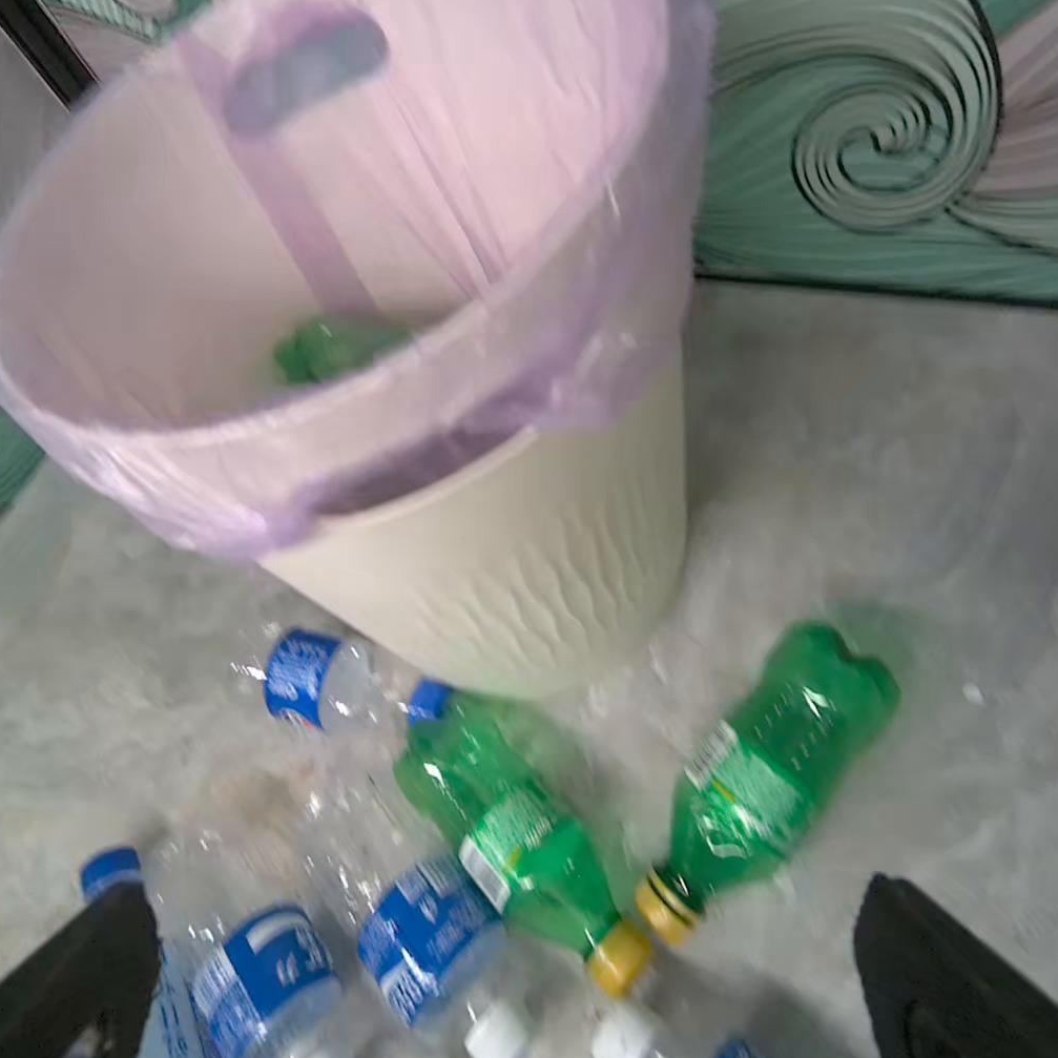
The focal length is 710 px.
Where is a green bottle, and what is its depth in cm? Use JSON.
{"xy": [764, 773], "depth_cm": 32.8}
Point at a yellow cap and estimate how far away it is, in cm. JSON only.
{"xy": [617, 961], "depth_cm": 32.3}
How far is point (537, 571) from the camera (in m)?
0.29
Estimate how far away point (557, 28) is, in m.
0.30
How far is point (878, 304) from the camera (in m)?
0.50
